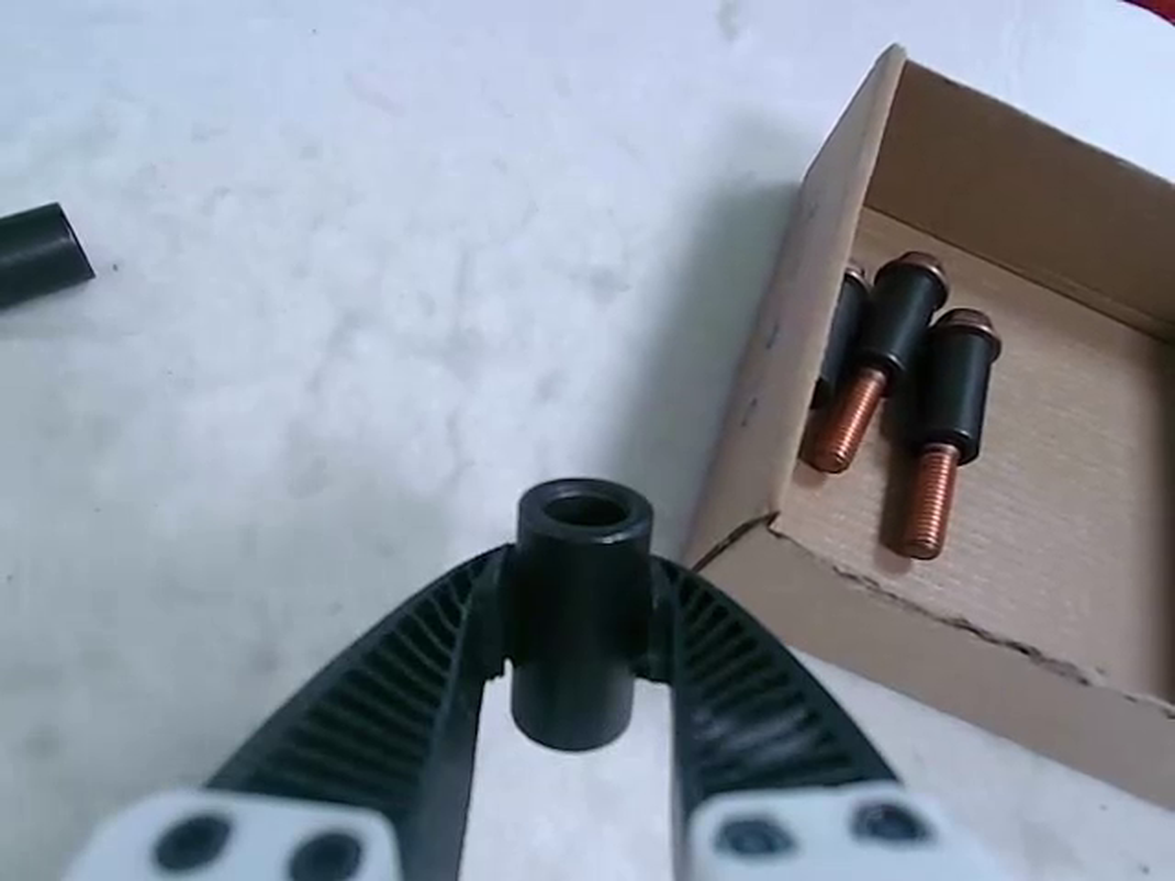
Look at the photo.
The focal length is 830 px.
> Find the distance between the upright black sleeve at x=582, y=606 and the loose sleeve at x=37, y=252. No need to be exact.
6 inches
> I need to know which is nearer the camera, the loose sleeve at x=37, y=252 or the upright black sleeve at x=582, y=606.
the upright black sleeve
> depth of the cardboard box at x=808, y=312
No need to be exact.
7 inches
